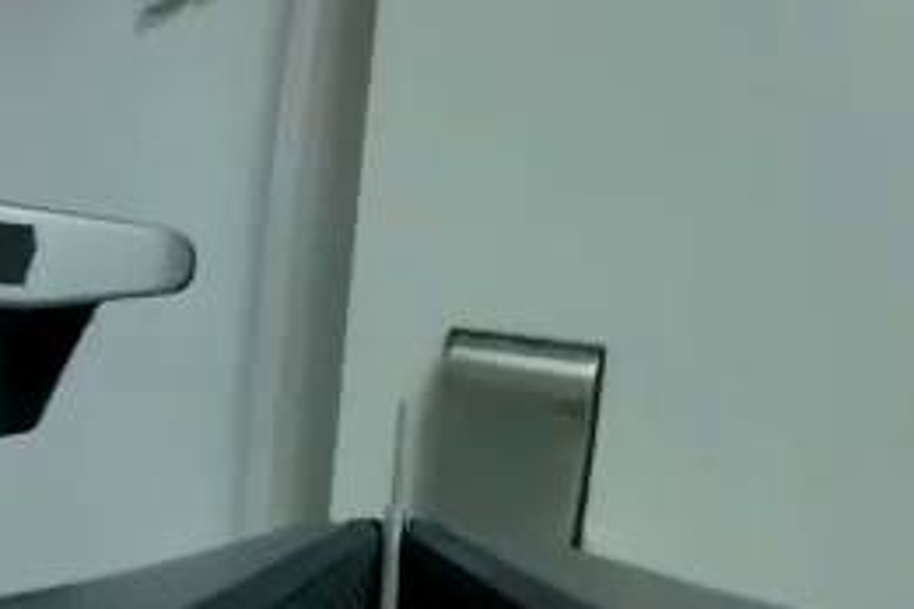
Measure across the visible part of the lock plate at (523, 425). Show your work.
Real size ≈ 7.2 cm
Edges: (425, 425), (588, 447)
Apparent size = √((588 - 425)² + (447 - 425)²) = 164 px
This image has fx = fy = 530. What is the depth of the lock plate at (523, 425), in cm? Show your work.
Distance from the camera = focal length · real size / apparent size = 530 · 7.2 / 164 = 23.3 cm
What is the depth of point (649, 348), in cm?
20.0
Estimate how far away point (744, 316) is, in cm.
18.5
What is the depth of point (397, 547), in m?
0.102
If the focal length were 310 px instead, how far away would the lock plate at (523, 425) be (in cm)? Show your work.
Distance from the camera = focal length · real size / apparent size = 310 · 7.2 / 164 = 13.6 cm
